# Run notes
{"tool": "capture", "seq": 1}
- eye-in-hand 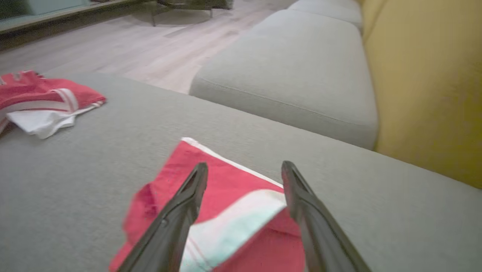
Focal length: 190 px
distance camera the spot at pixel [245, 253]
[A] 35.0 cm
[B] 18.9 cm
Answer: [B]
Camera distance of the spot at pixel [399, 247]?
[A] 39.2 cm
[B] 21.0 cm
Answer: [B]
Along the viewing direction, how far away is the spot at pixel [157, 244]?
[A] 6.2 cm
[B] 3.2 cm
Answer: [A]
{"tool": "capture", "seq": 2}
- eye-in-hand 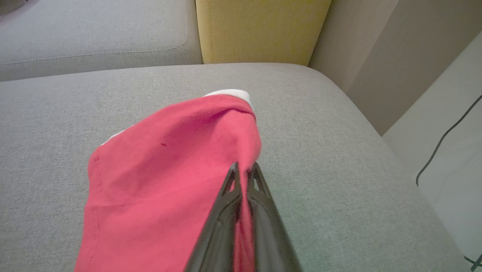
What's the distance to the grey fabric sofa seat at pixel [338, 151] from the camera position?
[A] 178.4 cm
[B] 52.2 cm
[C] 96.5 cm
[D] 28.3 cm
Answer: [D]
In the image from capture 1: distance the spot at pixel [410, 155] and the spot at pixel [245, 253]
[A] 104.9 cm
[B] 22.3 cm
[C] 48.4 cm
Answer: [C]
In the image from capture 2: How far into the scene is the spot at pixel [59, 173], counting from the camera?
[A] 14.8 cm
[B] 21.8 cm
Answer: [B]
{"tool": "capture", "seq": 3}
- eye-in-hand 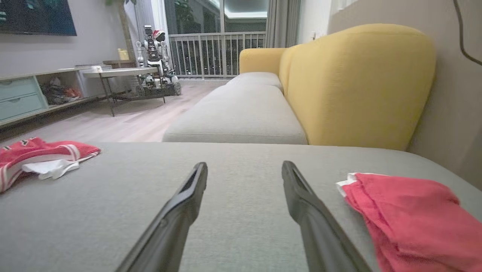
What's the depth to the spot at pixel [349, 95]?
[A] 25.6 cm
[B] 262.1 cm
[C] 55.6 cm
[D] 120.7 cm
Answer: [C]
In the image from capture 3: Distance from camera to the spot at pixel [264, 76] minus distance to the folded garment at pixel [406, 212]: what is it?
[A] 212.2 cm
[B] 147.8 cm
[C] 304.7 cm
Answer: [A]
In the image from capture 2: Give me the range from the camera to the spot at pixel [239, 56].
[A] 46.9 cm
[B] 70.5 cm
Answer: [A]
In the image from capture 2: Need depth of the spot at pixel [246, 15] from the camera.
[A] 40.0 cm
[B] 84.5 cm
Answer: [A]
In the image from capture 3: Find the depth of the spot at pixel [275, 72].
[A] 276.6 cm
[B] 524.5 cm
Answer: [A]
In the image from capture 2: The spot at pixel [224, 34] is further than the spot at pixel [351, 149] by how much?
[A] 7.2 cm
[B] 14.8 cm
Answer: [B]
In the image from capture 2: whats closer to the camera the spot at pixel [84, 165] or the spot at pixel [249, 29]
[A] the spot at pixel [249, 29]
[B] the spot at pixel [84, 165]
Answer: [B]
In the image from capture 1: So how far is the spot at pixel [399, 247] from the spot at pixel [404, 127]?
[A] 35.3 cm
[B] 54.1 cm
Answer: [A]
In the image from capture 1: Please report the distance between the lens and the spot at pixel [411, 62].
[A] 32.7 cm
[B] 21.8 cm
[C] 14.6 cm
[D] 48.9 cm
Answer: [D]
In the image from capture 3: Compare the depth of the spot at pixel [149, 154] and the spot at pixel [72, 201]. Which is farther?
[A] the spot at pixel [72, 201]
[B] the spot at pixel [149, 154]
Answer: [B]
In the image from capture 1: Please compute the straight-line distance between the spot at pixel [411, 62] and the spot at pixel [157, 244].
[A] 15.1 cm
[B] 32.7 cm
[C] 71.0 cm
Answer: [C]
